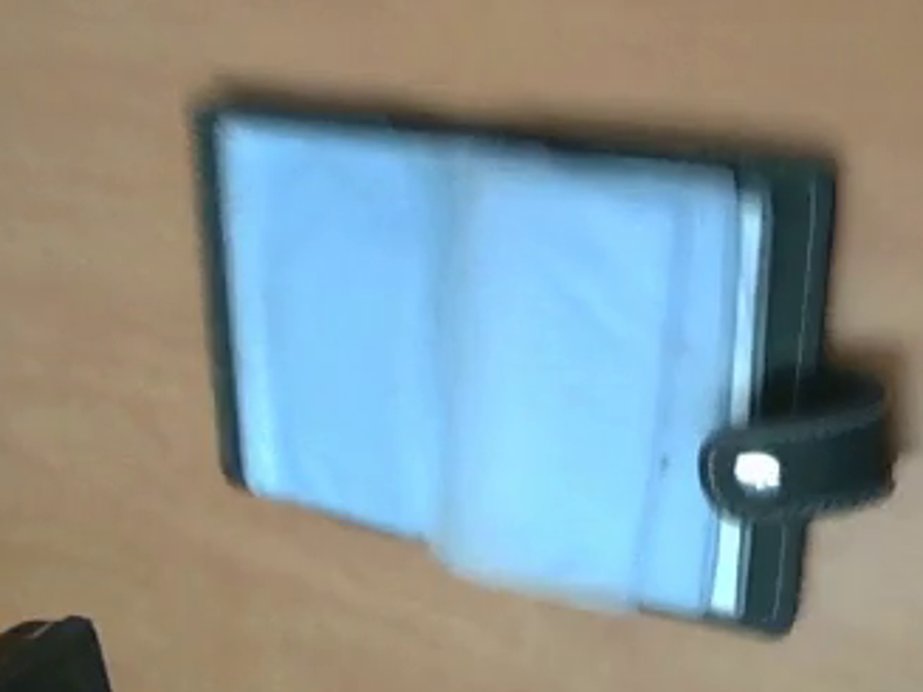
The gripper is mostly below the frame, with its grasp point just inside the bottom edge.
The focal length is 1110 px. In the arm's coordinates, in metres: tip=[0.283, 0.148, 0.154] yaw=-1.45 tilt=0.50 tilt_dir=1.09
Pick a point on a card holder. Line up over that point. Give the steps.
Card holder: at (526, 351)
Where the gripper would land: (899, 343)
Offset right in the picture: about -0.077 m
Offset up in the picture: about -0.006 m
Picture right, in the arm's axes = (cos(yaw), sin(yaw)) = (cos(-1.45), sin(-1.45)) = (0.121, -0.993)
Picture up, in the arm's axes = (-sin(yaw), cos(yaw)) = (0.993, 0.121)
Move = offset right * picture right + offset up * picture up = -0.077 * (0.121, -0.993) + (-0.006) * (0.993, 0.121) = (-0.015, 0.076) m
Target = tip + move = (0.283, 0.148) + (-0.015, 0.076) = (0.268, 0.224) m
Distance to move = sqrt((-0.015)^2 + 0.076^2) = 0.077 m
Lined up before the move (within 0.02 m)? 0.077 >= 0.02, so no
